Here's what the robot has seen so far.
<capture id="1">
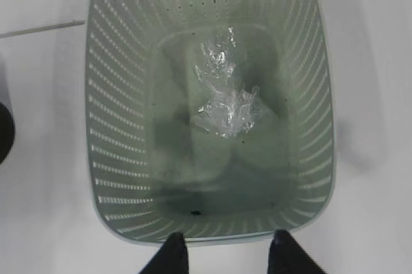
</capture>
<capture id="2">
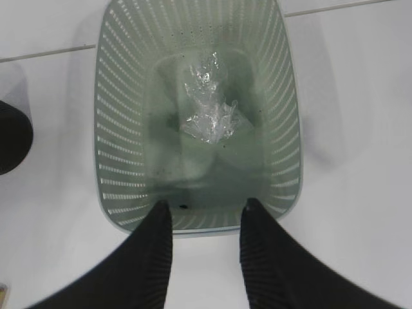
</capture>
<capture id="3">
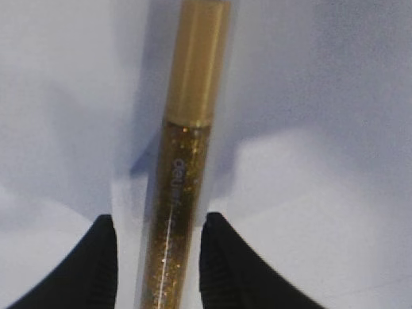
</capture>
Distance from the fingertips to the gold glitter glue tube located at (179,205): 10 mm.
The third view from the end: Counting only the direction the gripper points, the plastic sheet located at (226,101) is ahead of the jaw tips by 177 mm.
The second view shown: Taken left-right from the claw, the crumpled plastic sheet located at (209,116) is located 8 mm right.
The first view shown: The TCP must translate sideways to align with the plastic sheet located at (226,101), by 4 mm right.
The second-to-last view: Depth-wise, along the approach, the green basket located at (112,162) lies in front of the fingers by 134 mm.
